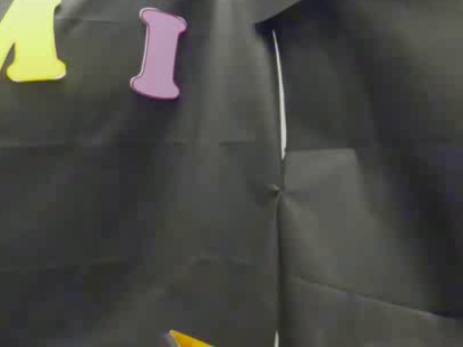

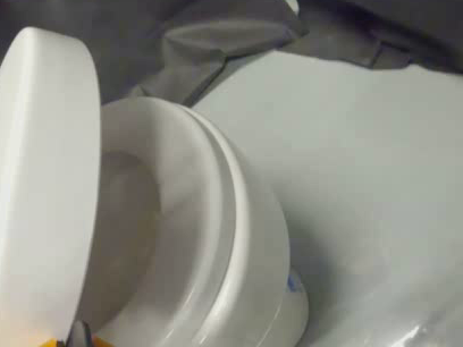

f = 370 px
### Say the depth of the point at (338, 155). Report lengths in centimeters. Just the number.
69.1

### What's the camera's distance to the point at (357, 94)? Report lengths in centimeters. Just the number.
73.8

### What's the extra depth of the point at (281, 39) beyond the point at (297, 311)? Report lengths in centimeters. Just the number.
43.7

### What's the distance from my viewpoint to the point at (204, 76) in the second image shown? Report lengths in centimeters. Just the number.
101.7

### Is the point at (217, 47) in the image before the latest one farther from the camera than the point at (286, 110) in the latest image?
Yes.

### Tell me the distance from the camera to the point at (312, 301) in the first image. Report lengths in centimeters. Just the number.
96.5

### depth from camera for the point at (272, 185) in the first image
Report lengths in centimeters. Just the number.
109.3

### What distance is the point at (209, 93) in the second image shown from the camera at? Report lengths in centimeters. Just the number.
106.1

